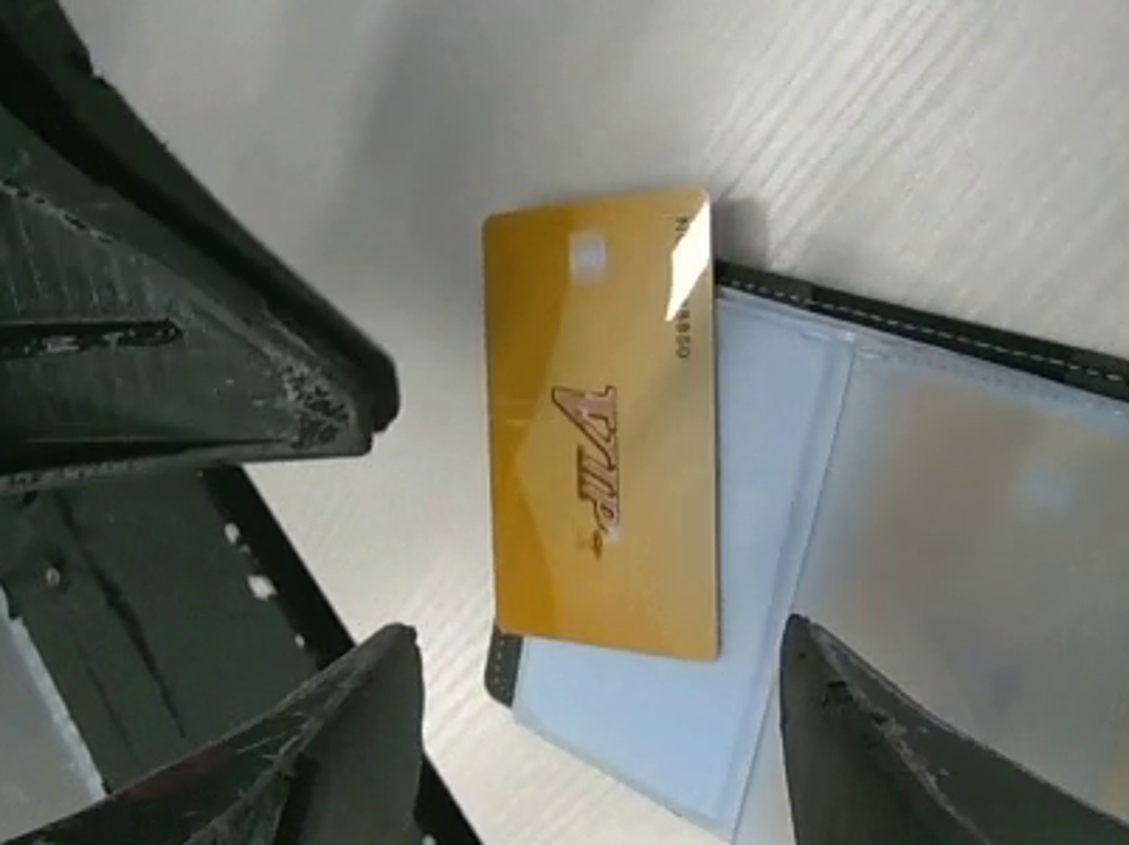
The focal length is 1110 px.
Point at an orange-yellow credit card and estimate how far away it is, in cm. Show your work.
Location: (603, 390)
Edges: (596, 200), (606, 645)
Size in the image = √((606 - 596)² + (645 - 200)²) = 445 px
Actual size ≈ 8.5 cm
Depth = focal length × actual size / size in the image = 1110 × 8.5 / 445 = 21.2 cm
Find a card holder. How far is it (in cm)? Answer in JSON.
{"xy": [972, 497], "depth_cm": 17.0}
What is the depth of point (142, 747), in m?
0.34
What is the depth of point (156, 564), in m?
0.33
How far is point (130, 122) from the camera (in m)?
0.19
